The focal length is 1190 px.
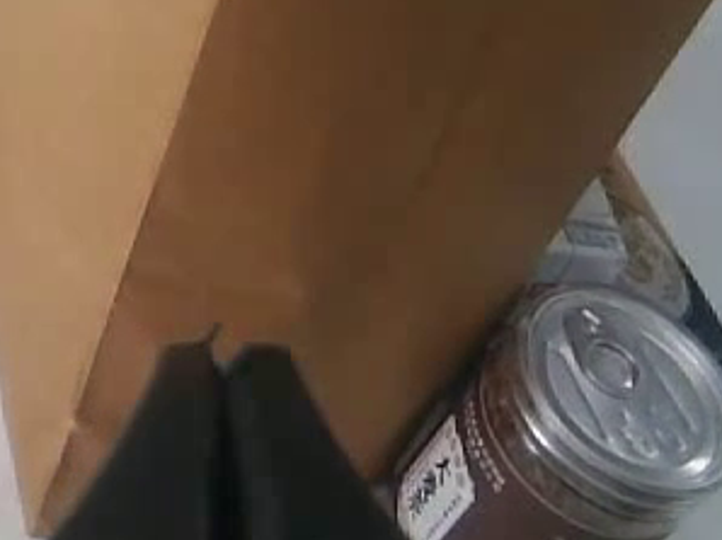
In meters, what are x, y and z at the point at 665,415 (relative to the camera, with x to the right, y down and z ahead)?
(0.087, 0.041, 0.372)

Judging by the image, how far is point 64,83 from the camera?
31.6 centimetres

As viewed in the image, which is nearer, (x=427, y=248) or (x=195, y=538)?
(x=195, y=538)

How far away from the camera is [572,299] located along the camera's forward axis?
389 millimetres

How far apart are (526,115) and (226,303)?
0.095m

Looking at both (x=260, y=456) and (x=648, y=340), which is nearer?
(x=260, y=456)

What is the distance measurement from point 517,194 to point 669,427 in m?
0.084

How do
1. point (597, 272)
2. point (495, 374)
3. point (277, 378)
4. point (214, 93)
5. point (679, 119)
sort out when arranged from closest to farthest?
1. point (277, 378)
2. point (214, 93)
3. point (495, 374)
4. point (597, 272)
5. point (679, 119)

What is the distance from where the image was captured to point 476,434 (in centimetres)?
38.9

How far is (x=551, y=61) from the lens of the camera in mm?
299

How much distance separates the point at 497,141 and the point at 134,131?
95 mm

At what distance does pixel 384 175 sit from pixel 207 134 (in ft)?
0.172

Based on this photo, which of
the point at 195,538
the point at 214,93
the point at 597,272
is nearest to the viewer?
the point at 195,538

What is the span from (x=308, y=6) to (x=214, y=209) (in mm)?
66

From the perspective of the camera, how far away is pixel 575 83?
1.025 feet

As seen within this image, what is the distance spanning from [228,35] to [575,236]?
215 millimetres

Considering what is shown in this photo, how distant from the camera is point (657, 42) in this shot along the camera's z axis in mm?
322

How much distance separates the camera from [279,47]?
10.17 inches

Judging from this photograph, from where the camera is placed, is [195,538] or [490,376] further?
[490,376]

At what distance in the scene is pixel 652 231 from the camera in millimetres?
587

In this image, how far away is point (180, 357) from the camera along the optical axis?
113 millimetres

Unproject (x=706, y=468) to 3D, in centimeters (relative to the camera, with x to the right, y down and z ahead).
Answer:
(9.6, 5.5, 36.6)

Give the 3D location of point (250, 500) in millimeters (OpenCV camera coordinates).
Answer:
(-8, 17, 91)
